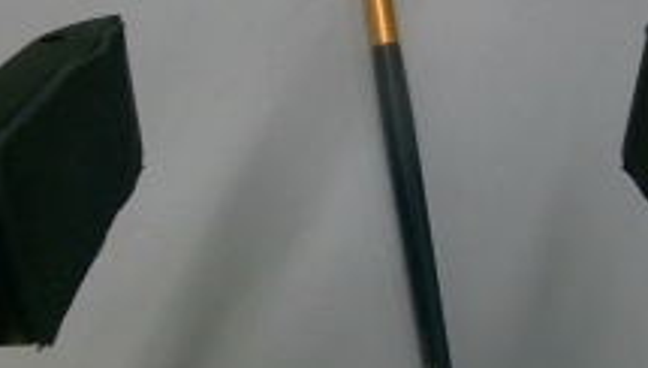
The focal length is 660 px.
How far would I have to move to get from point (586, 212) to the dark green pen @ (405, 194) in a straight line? 4.9 centimeters
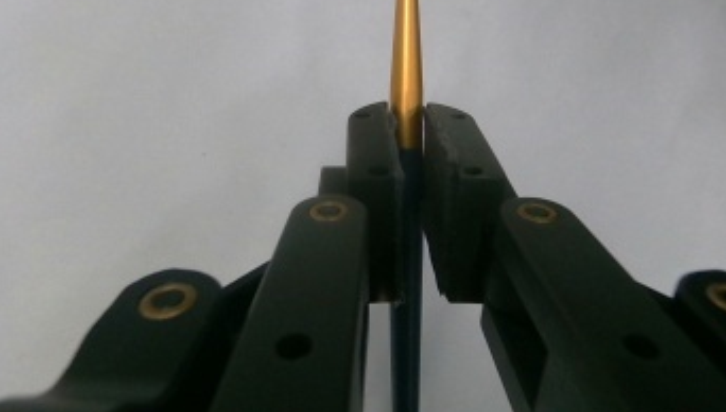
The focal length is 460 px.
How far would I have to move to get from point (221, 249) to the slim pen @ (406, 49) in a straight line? 8.7 centimeters
